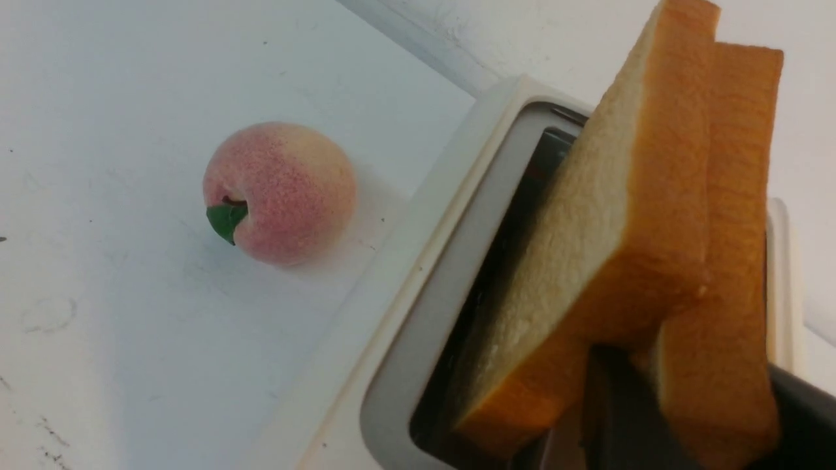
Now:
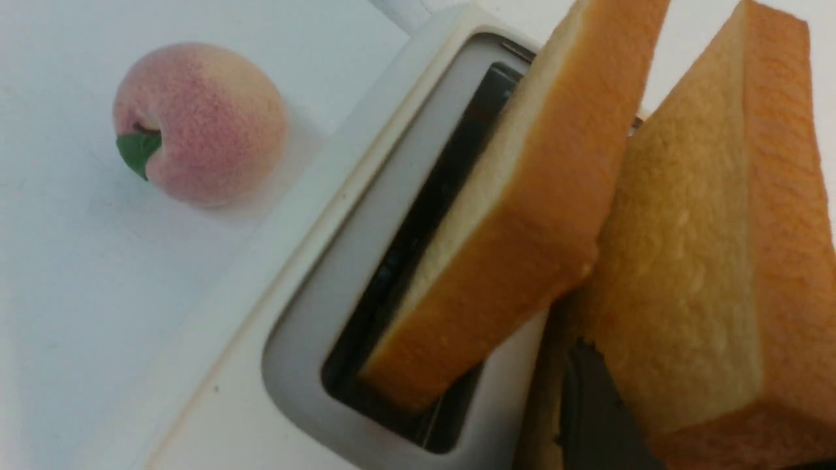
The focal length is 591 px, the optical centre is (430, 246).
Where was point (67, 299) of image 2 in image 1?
[170, 359]
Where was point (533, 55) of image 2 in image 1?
[585, 118]
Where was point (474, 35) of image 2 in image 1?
[528, 104]
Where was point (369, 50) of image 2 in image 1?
[425, 107]
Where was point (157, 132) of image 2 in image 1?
[243, 203]
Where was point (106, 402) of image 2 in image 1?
[207, 453]
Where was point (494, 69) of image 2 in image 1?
[547, 133]
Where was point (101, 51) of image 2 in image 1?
[188, 130]
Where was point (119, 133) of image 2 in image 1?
[209, 205]
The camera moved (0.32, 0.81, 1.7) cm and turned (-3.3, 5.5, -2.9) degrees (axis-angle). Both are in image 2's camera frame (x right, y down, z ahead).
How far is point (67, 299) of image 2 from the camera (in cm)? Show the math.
In image 1: (170, 359)
Lens distortion: small
Without the rotation = (170, 359) rotated by (3.3, -5.5, 2.9) degrees = (97, 313)
Shift in x = 97 - 67 = 30 px
Pixels from centre = 97 - 430 = -333 px
Depth = (focal length · move right - pixels from centre · move ahead) / shift = (591 · 0.32 - (-333) · 1.7) / 30 = (189.12 - (-566.1)) / 30 = 755.22 / 30 = 25.2 cm
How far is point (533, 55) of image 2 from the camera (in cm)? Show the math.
In image 1: (585, 118)
Lens distortion: small
Without the rotation = (585, 118) rotated by (3.3, -5.5, 2.9) degrees = (534, 92)
Shift in y = 92 - 55 = 37 px
Pixels from centre = 92 - 246 = -154 px
Depth = (focal length · move down - pixels from centre · move ahead) / shift = (591 · 0.81 - (-154) · 1.7) / 37 = (478.71 - (-261.8)) / 37 = 740.51 / 37 = 20.0 cm
